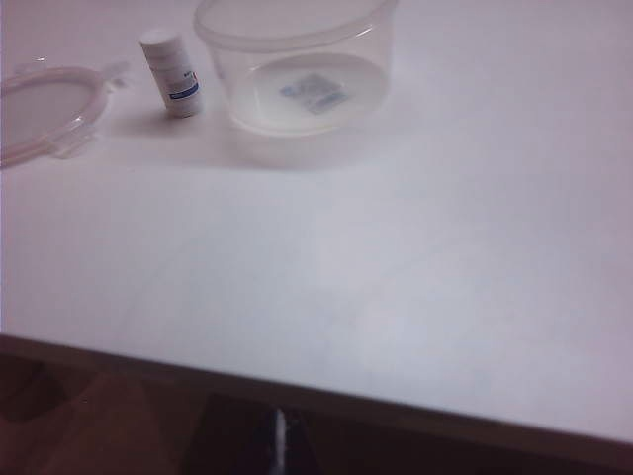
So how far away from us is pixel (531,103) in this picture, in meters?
0.325
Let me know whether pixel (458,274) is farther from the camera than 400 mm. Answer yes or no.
no
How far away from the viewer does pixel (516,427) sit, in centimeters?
17.1
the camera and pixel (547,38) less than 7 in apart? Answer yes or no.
no
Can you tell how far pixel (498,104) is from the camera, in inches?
12.9
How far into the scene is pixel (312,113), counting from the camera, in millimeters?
346
